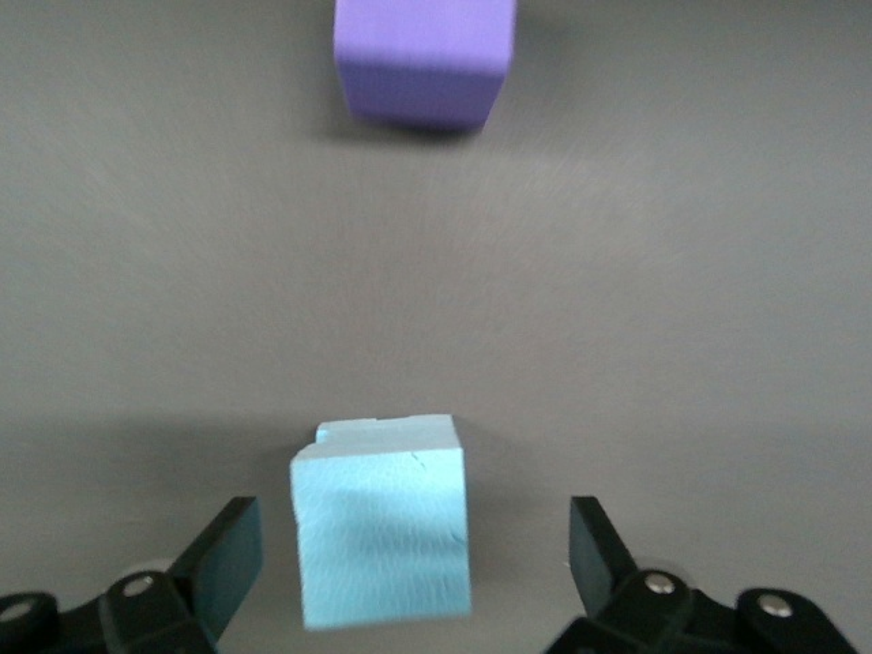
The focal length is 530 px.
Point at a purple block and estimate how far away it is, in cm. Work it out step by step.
Position in the image: (424, 57)
Edge pixels: (337, 66), (508, 66)
Size in pixels = 508 - 337 = 171 px
Real size: about 6.8 cm
Distance from the camera = focal length * real size / size in pixels = 530 * 6.8 / 171 = 21.1 cm
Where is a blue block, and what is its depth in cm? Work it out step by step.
Position in the image: (382, 534)
Edge pixels: (297, 528), (466, 512)
Size in pixels = sqrt((466 - 297)^2 + (528 - 512)^2) = 170 px
Real size: about 5.7 cm
Distance from the camera = focal length * real size / size in pixels = 530 * 5.7 / 170 = 17.8 cm
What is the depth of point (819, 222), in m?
0.274
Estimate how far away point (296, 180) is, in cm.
25.1
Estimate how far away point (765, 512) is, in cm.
27.5
